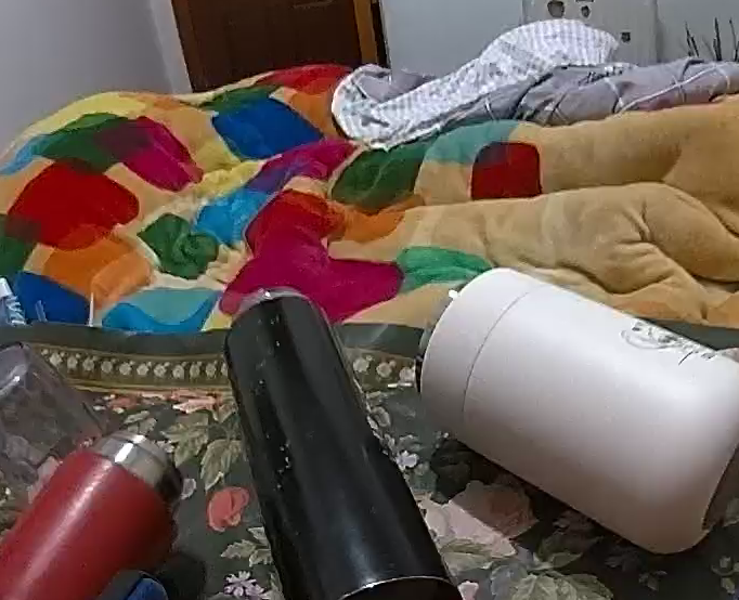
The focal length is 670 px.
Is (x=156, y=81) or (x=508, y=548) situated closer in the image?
(x=508, y=548)

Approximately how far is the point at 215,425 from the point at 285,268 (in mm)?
287

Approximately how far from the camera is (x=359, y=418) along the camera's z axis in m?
0.277

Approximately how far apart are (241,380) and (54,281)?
45.6 cm

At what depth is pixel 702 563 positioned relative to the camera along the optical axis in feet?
0.775

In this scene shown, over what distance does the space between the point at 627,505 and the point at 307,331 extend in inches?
6.77

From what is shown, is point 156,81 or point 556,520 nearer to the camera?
point 556,520

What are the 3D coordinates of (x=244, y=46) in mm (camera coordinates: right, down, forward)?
(-550, -1096, 2709)

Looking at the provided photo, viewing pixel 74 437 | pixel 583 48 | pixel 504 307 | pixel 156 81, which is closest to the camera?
pixel 504 307

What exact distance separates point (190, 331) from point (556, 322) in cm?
41.5

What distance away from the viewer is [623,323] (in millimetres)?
249

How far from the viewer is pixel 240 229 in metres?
0.802

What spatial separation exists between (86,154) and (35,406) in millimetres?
600

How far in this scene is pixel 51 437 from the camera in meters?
0.332

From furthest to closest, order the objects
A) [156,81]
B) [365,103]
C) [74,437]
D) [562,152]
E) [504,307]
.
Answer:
[156,81] > [365,103] > [562,152] > [74,437] > [504,307]

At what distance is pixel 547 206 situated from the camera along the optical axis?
2.098 ft

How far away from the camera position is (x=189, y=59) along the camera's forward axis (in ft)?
9.078

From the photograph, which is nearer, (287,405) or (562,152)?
(287,405)

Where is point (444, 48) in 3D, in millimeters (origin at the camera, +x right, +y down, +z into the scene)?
(221, -811, 2033)

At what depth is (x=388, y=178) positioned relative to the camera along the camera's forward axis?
2.583 ft

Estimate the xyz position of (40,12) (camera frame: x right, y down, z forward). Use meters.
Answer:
(-1.103, -0.982, 1.897)

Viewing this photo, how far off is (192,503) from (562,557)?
0.187 meters

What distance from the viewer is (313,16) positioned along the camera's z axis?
259.8 cm
